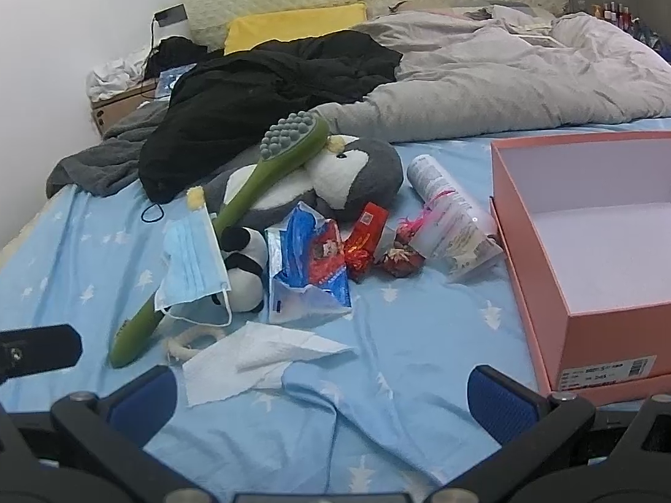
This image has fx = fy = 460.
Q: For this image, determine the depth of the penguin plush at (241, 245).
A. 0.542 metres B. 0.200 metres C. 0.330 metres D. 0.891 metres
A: A.
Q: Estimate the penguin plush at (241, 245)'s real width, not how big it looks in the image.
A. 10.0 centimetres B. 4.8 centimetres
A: B.
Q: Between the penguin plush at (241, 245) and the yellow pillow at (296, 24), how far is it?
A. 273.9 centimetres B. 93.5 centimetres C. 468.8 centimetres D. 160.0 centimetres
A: D.
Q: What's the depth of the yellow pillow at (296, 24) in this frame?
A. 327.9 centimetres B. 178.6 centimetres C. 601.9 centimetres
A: B.
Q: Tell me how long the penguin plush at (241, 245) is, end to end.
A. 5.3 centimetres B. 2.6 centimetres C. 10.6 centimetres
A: C.
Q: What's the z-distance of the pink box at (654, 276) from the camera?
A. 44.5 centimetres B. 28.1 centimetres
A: A.
